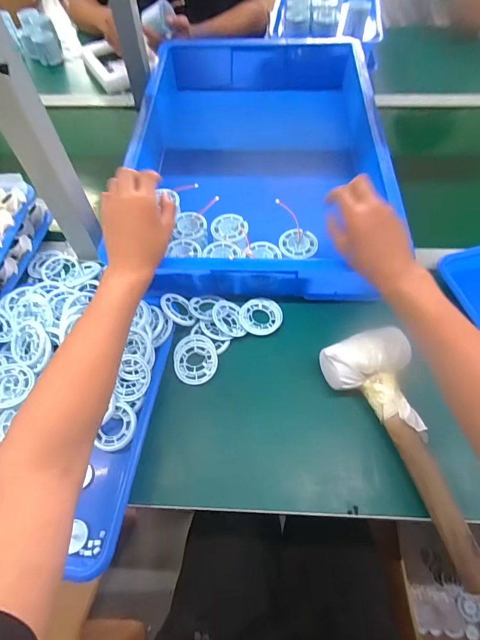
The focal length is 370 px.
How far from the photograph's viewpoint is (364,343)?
0.453 meters

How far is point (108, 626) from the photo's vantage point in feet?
2.638

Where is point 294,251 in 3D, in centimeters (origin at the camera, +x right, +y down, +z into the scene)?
(7.8, -9.9, 52.7)

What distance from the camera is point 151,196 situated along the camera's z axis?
0.454 metres

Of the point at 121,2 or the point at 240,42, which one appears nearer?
the point at 121,2

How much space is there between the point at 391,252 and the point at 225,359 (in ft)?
0.791

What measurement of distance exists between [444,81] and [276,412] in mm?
1151

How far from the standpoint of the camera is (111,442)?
44.1cm

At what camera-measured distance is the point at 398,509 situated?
0.410 meters

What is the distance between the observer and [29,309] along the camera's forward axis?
1.620ft

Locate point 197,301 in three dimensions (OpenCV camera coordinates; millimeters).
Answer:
(-62, -28, 543)

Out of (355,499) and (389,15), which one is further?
(389,15)

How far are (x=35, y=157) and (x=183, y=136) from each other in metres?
0.400

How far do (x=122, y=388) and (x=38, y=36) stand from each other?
97.0 centimetres

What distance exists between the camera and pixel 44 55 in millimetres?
929

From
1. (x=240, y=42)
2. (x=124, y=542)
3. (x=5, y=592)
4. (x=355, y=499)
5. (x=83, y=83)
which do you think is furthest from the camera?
(x=124, y=542)

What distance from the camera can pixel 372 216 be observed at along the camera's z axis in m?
0.422

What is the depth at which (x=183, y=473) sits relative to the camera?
0.435m

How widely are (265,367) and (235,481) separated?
5.65 inches

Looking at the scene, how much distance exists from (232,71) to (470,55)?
70.2cm

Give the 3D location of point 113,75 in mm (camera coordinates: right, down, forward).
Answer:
(-285, -550, 827)

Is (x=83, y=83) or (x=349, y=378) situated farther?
(x=83, y=83)

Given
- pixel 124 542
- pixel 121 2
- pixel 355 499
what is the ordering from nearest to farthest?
1. pixel 355 499
2. pixel 121 2
3. pixel 124 542
